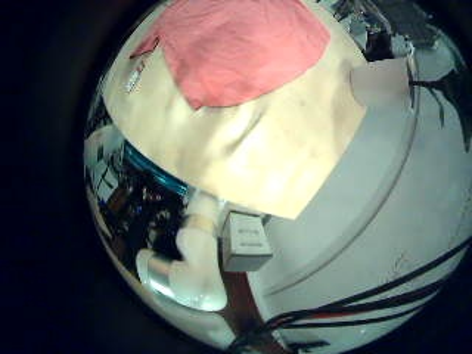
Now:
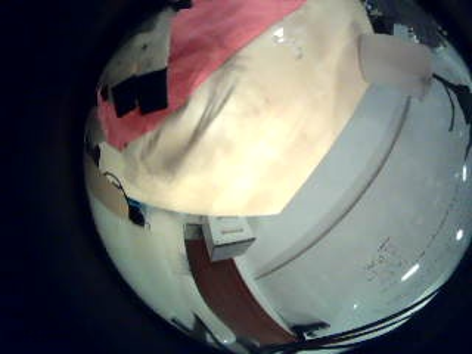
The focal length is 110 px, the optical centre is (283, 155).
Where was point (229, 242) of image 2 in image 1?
[246, 254]
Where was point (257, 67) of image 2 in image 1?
[280, 114]
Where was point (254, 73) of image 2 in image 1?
[278, 118]
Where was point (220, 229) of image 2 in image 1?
[240, 241]
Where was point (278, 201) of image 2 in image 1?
[294, 206]
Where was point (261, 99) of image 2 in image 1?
[283, 132]
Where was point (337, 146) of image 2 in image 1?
[354, 168]
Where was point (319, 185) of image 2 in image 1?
[337, 204]
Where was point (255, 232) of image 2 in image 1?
[273, 249]
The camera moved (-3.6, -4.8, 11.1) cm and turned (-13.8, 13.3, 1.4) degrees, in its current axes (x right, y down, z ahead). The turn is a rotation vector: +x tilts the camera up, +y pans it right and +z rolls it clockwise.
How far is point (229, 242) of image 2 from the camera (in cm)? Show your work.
Match in image 1: (246, 254)
Lens distortion: too large to triangulate
Estimated depth: about 71.9 cm
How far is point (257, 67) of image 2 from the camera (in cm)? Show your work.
Match in image 1: (280, 114)
Lens distortion: too large to triangulate
Estimated depth: about 12.0 cm
